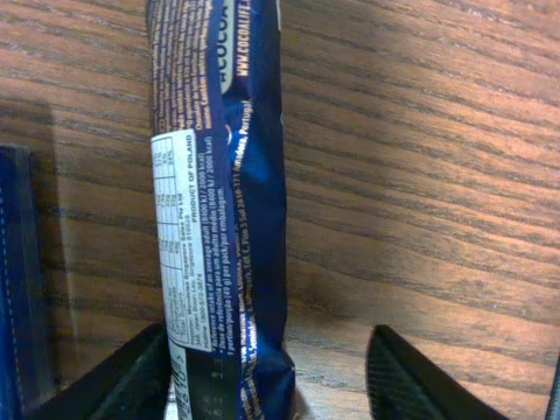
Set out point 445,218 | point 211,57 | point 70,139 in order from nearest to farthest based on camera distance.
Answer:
point 211,57 < point 70,139 < point 445,218

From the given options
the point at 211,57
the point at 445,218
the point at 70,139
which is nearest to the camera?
the point at 211,57

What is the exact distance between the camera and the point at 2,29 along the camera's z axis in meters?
0.084

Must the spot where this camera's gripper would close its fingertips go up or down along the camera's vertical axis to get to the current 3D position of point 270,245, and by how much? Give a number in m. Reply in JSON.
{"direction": "up", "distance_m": 0.026}

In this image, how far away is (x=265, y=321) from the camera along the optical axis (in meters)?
0.082

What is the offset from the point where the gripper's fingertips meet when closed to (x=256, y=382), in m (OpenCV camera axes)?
(-0.001, 0.002, -0.016)

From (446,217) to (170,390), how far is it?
3.52 inches

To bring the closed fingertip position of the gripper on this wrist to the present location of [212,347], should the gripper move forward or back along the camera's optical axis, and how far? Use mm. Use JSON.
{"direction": "back", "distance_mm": 25}

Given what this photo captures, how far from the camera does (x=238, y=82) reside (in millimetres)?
69

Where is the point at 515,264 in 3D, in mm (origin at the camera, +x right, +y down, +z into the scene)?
(71, 16, 117)

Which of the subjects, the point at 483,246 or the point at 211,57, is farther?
the point at 483,246

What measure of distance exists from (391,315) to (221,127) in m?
0.075

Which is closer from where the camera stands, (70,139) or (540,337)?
(70,139)

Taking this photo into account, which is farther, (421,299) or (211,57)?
(421,299)

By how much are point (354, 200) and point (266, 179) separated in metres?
0.035

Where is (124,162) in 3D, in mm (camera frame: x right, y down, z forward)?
(-38, -12, 92)

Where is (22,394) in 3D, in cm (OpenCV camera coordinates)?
(-5.2, 3.7, 7.4)

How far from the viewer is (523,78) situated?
0.369 feet

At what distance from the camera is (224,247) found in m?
0.068

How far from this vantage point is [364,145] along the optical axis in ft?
0.341

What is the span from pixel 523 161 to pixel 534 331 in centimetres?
5.3

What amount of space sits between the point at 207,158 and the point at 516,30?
0.333 ft

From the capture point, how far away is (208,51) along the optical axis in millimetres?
67

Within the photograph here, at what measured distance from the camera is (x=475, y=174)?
0.367ft

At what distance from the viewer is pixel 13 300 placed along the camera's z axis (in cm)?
7.3

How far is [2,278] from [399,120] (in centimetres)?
10.1

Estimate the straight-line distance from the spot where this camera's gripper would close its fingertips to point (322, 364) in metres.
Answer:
0.022
